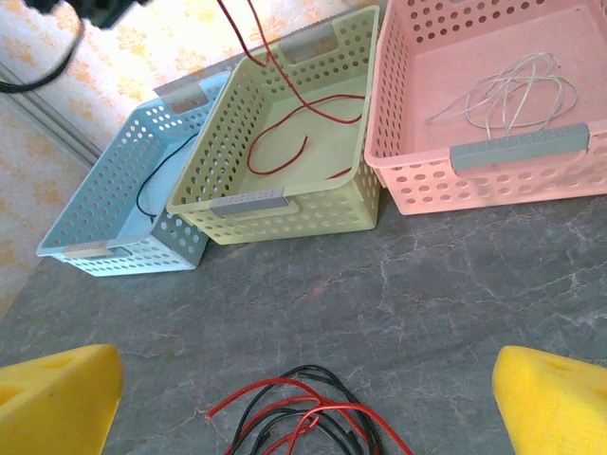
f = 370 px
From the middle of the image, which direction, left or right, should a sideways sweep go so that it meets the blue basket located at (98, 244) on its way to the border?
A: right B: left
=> B: left
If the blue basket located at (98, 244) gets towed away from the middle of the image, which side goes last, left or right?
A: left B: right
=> B: right
